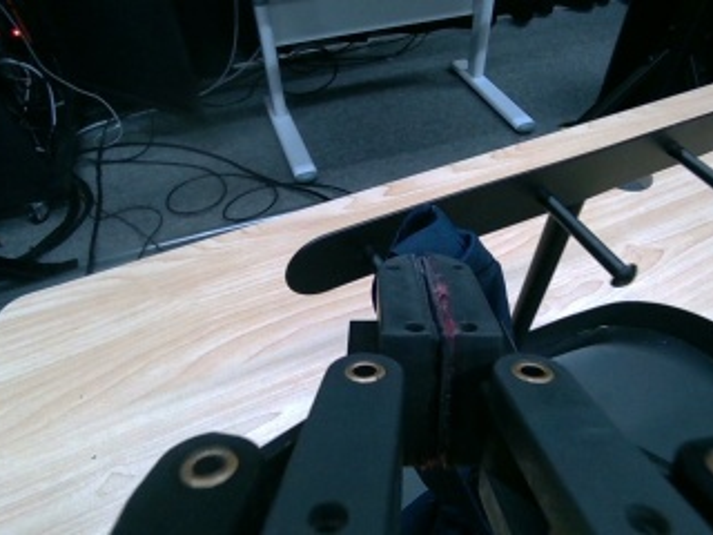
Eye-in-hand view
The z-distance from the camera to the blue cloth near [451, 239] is 0.13 meters.
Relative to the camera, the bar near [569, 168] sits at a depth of 0.16 meters.
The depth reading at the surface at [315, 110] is 1.67 meters.
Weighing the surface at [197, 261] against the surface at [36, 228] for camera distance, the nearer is the surface at [197, 261].
